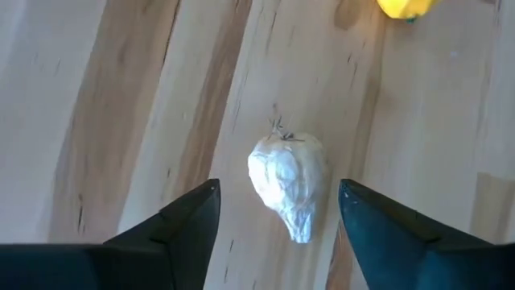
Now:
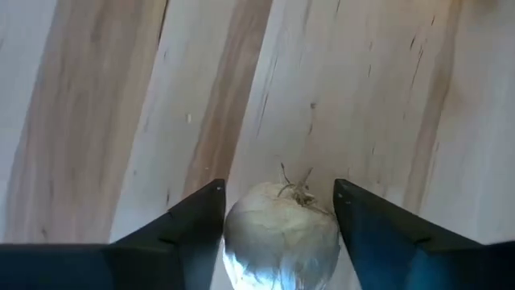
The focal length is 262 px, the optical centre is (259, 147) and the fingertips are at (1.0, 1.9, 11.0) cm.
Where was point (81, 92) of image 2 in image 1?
[109, 100]
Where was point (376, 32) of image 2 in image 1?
[321, 53]
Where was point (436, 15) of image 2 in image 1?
[366, 41]
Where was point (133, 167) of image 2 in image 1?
[142, 155]
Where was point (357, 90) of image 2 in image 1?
[308, 94]
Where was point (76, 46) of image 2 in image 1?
[107, 66]
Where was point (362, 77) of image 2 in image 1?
[312, 85]
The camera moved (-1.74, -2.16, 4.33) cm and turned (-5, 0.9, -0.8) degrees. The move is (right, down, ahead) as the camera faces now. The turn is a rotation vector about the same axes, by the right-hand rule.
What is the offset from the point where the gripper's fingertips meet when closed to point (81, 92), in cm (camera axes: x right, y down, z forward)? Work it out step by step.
Same point in image 1: (109, 100)
Lens distortion: small
With the camera's turn undone = (109, 100) rotated by (5, -0.9, 0.8) degrees = (101, 73)
Parallax in x = 101 − 81 = 20 px
Pixels from centre = 101 − 259 = -158 px
Depth = (focal length × move right − pixels from centre × move ahead) / parallax = (262 × (-1.74) − (-158) × 4.33) / 20 = (-455.88 − (-684.14)) / 20 = 228.26 / 20 = 11.4 cm
Right of the camera = (x − centre x) × depth / focal length = (81 − 259) × 11.4 / 262 = -7.7 cm
Down from the camera = (y − centre y) × depth / focal length = (92 − 147) × 11.4 / 262 = -2.4 cm
From the fingertips = (right, down, depth) − fingertips = (-7.7, -2.4, 11.4) − (1.0, 1.9, 11.0) = (-8.7, -4.3, 0.4) cm
Between the fingers? no
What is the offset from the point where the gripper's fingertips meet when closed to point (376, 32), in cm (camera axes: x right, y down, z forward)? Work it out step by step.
Same point in image 1: (321, 53)
Lens distortion: small
With the camera's turn undone = (321, 53) rotated by (5, -0.9, 0.8) degrees = (320, 28)
Parallax in x = 320 − 376 = -56 px
Pixels from centre = 320 − 259 = 61 px
Depth = (focal length × move right − pixels from centre × move ahead) / parallax = (262 × (-1.74) − 61 × 4.33) / (-56) = (-455.88 − 264.13) / (-56) = -720.01 / (-56) = 12.9 cm
Right of the camera = (x − centre x) × depth / focal length = (376 − 259) × 12.9 / 262 = 5.8 cm
Down from the camera = (y − centre y) × depth / focal length = (32 − 147) × 12.9 / 262 = -5.7 cm
From the fingertips = (right, down, depth) − fingertips = (5.8, -5.7, 12.9) − (1.0, 1.9, 11.0) = (4.8, -7.6, 1.9) cm
Between the fingers? no
